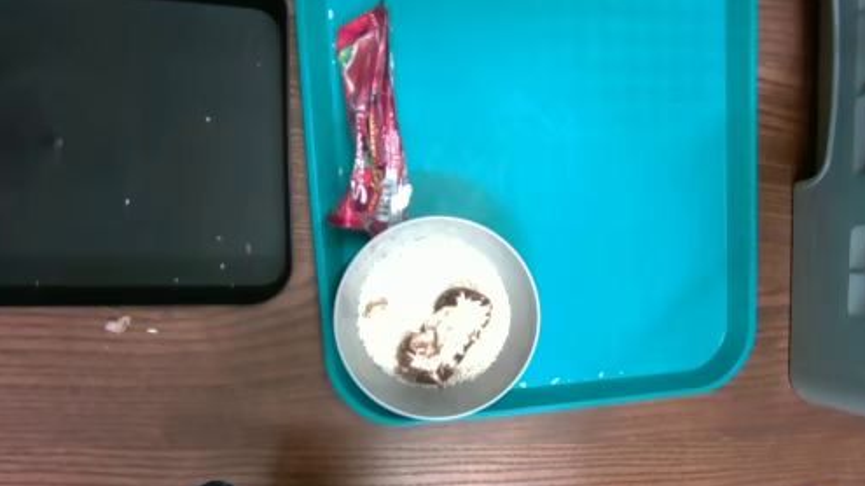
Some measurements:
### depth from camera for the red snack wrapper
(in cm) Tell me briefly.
The red snack wrapper sits 32.8 centimeters from the camera.

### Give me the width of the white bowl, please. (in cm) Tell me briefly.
The true width of the white bowl is 12.3 centimeters.

